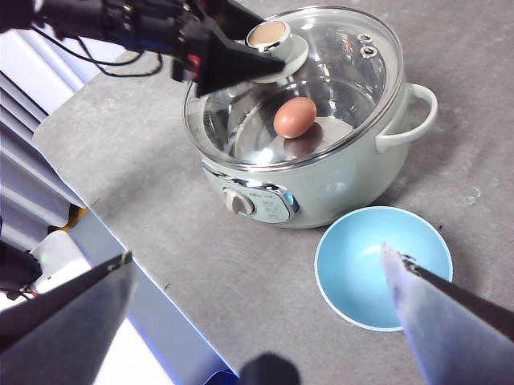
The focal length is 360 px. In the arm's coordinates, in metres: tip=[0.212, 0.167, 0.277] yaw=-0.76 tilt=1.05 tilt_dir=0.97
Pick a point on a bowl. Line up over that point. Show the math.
Bowl: at (350, 274)
Where the gripper would land: below the image
Error right in the image ≈ 0.027 m
Error up in the image ≈ 0.102 m
Image right, in the arm's axes = (cos(yaw), sin(yaw)) = (cos(-0.76), sin(-0.76)) = (0.725, -0.689)
Image up, in the arm's axes = (-sin(yaw), cos(yaw)) = (0.689, 0.725)
Move = error right × image right + error up × image up = 0.027 × (0.725, -0.689) + 0.102 × (0.689, 0.725) = (0.090, 0.055) m
New position = tip + move = (0.212, 0.167) + (0.090, 0.055) = (0.302, 0.222) m
Length of the move = √(0.090² + 0.055²) = 0.105 m
Already lined up (within 0.02 m)? 0.105 ≥ 0.02, so no
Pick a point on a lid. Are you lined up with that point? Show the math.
Lid: at (350, 72)
Where the gripper would land: below the image
Error right in the image ≈ 0.065 m
Error up in the image ≈ 0.315 m
Image right, in the arm's axes = (cos(yaw), sin(yaw)) = (cos(-0.76), sin(-0.76)) = (0.725, -0.689)
Image up, in the arm's axes = (-sin(yaw), cos(yaw)) = (0.689, 0.725)
Move = error right × image right + error up × image up = 0.065 × (0.725, -0.689) + 0.315 × (0.689, 0.725) = (0.264, 0.184) m
New position = tip + move = (0.212, 0.167) + (0.264, 0.184) = (0.476, 0.351) m
Length of the move = √(0.264² + 0.184²) = 0.322 m
Lined up (within 0.02 m)? 0.322 ≥ 0.02, so no
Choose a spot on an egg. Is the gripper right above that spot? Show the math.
Egg: at (295, 116)
Where the gripper would land: below the image
Error right in the image ≈ -0.007 m
Error up in the image ≈ 0.272 m
Image right, in the arm's axes = (cos(yaw), sin(yaw)) = (cos(-0.76), sin(-0.76)) = (0.725, -0.689)
Image up, in the arm's axes = (-sin(yaw), cos(yaw)) = (0.689, 0.725)
Move = error right × image right + error up × image up = -0.007 × (0.725, -0.689) + 0.272 × (0.689, 0.725) = (0.182, 0.202) m
New position = tip + move = (0.212, 0.167) + (0.182, 0.202) = (0.394, 0.369) m
Length of the move = √(0.182² + 0.202²) = 0.272 m
Lined up (within 0.02 m)? 0.272 ≥ 0.02, so no
